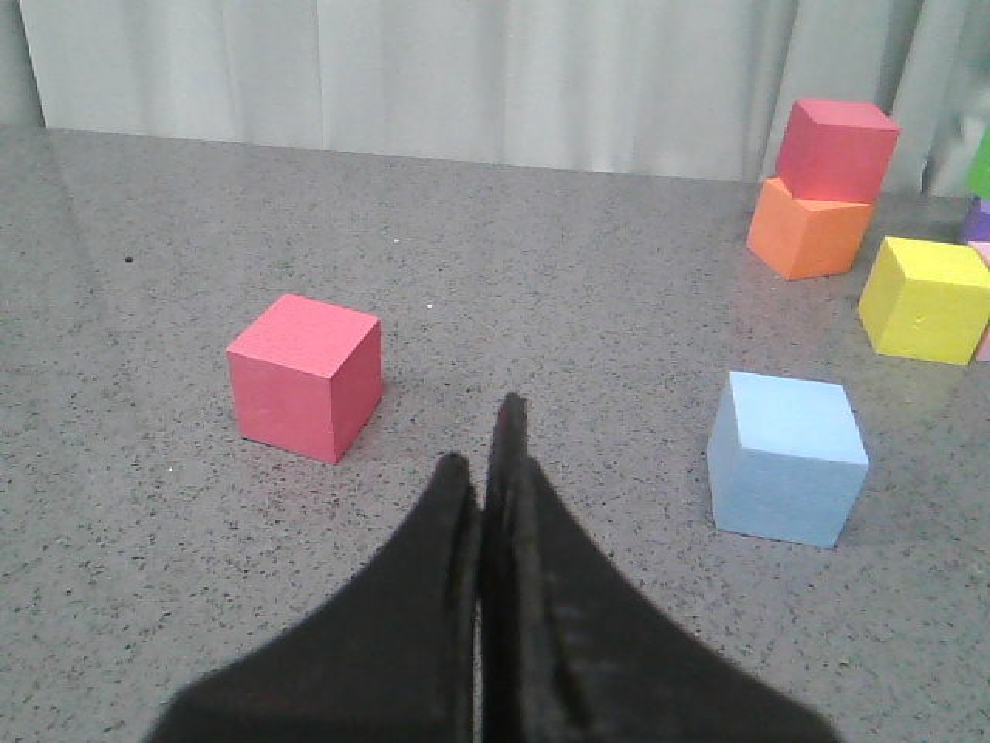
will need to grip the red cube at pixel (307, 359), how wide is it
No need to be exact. 9 cm.
